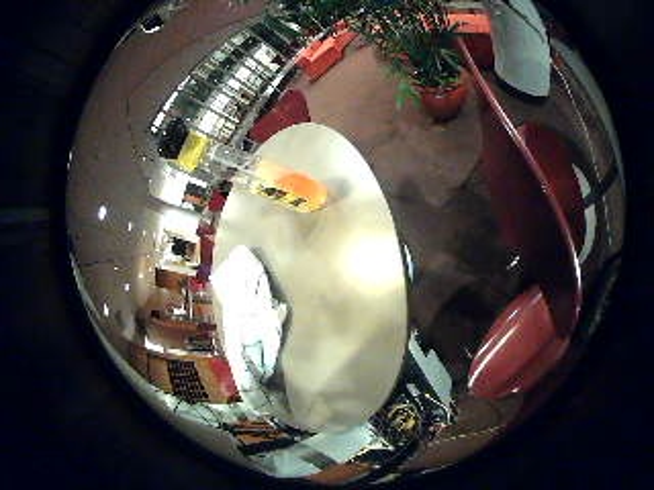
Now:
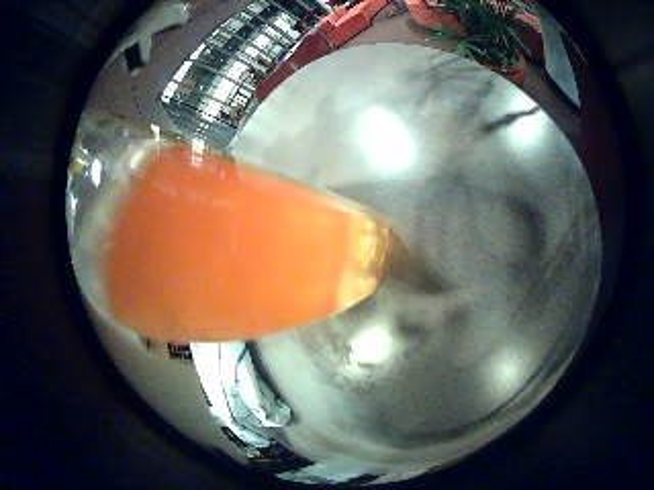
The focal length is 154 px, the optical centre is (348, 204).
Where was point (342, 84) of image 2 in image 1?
[308, 146]
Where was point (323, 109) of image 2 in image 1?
[301, 157]
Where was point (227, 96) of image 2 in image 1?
[213, 129]
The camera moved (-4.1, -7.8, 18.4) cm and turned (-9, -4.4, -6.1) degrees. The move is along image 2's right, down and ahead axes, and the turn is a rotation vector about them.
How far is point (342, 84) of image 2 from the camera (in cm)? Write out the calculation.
In image 1: (308, 146)
Lens distortion: too large to triangulate
Estimated depth ≈ 11.0 cm
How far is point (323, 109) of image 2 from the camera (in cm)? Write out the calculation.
In image 1: (301, 157)
Lens distortion: too large to triangulate
Estimated depth ≈ 11.6 cm
